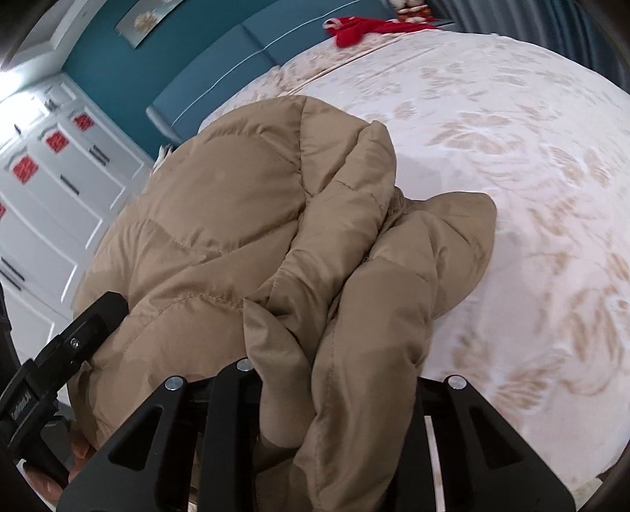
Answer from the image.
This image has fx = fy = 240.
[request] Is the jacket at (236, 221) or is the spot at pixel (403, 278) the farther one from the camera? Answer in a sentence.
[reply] It's the jacket at (236, 221).
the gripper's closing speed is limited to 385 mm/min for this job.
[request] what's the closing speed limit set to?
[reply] 385 mm/min
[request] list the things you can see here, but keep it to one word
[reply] bedroom
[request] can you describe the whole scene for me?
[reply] a tan puffer jacket is bunched up in front of the camera, with black gripper parts along the bottom edge. behind it is a bed with a pale floral cover and a blue headboard, with something red lying near the far end. white cabinets with red decorations stand on the left, next to a teal wall with a picture on it.
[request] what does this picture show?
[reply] a black gripper is at a tan puffer jacket on a bed with a floral cover, in a bedroom with white cabinets.
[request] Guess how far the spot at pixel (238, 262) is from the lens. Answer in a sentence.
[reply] I'd say 4.5 inches.
